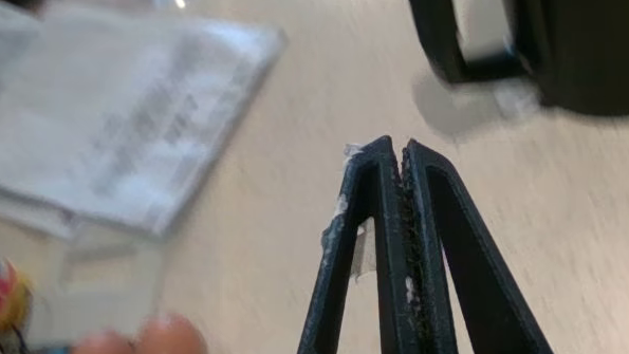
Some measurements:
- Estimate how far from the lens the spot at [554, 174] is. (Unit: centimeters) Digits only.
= 42.6
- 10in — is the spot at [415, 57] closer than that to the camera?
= no
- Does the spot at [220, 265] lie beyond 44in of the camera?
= no
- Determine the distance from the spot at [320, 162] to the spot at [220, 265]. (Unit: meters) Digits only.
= 0.109
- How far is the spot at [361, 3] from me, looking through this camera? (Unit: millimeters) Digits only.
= 585
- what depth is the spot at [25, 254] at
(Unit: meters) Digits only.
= 0.621
